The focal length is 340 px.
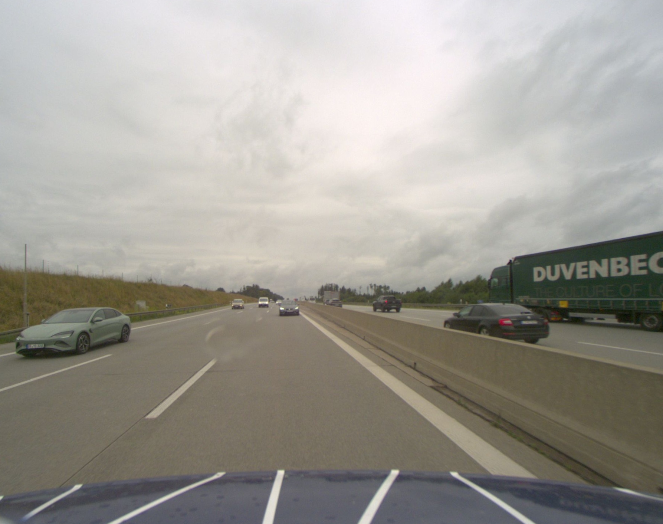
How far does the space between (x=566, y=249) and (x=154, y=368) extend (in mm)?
20826

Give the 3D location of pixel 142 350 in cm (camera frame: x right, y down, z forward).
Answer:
(-673, 308, 1078)

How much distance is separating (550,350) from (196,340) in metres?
12.0

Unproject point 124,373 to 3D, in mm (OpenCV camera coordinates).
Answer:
(-4993, 2644, 7168)

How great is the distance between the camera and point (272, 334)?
14838 mm

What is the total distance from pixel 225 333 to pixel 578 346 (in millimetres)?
13178

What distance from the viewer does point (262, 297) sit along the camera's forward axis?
6321 cm

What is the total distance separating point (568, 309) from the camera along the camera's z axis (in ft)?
68.2

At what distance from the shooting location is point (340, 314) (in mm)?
20261

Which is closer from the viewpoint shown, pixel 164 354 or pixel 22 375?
pixel 22 375

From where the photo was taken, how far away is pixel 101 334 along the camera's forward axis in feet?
34.0

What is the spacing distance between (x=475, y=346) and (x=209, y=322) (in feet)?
57.9

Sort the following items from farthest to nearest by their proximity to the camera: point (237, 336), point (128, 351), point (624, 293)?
point (624, 293)
point (237, 336)
point (128, 351)

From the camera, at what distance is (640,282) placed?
1647cm

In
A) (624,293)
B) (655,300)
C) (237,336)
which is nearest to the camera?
(237,336)

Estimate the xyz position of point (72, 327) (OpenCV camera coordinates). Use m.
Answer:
(-8.46, 2.10, 9.67)

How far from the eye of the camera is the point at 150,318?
28.7m

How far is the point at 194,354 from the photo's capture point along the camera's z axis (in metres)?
9.53

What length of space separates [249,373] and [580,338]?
8.23 metres

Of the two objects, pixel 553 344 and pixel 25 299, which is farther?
pixel 25 299

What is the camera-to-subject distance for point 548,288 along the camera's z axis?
21163 mm

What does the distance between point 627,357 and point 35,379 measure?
50.6ft
